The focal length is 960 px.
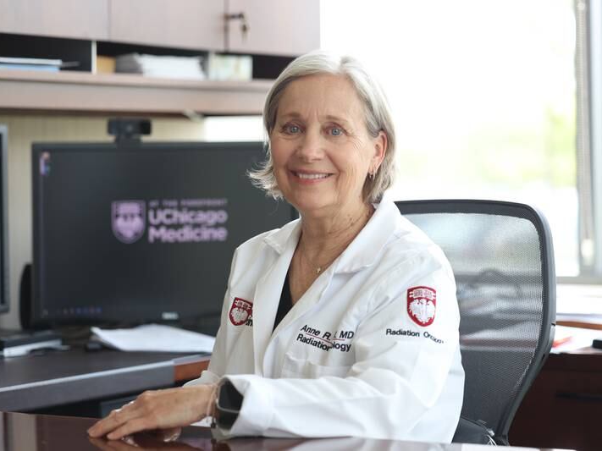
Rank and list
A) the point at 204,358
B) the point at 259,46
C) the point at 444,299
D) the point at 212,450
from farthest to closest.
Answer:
the point at 259,46, the point at 204,358, the point at 444,299, the point at 212,450

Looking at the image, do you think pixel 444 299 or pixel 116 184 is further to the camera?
pixel 116 184

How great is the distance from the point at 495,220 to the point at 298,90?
482mm

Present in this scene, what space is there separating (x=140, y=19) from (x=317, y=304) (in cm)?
128

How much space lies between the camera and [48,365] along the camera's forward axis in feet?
7.17

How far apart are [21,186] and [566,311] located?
1.57 meters

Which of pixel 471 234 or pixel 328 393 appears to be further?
pixel 471 234

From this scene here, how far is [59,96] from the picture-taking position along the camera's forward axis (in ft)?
8.19

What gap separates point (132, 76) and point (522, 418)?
134 centimetres

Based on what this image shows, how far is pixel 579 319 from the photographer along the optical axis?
2385 mm

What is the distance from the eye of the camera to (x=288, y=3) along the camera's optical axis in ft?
9.40

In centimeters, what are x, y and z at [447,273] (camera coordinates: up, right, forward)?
(-8, 24, 156)

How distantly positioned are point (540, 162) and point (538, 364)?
1602 millimetres

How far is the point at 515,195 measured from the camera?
3299mm

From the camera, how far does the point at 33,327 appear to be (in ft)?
8.48

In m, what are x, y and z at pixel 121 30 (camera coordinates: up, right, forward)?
(0.52, -0.48, 2.57)

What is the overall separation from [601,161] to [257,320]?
1.78 m

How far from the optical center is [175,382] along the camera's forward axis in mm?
2263

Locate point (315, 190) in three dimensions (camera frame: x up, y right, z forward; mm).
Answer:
(61, 25, 1693)

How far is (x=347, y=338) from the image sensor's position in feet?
5.05

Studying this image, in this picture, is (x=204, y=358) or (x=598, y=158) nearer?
(x=204, y=358)

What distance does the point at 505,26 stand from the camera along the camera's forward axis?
3241 millimetres

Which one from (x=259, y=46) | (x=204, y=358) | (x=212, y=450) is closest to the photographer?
(x=212, y=450)
